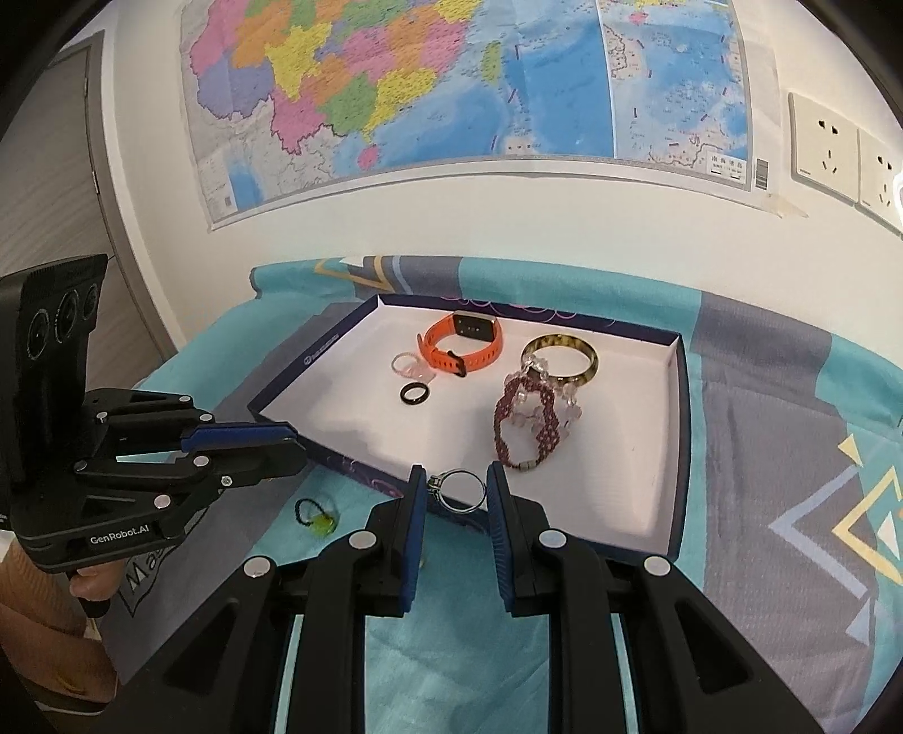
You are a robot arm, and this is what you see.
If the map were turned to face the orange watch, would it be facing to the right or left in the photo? right
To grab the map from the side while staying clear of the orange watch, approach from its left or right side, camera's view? left
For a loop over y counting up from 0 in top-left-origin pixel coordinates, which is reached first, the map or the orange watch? the map
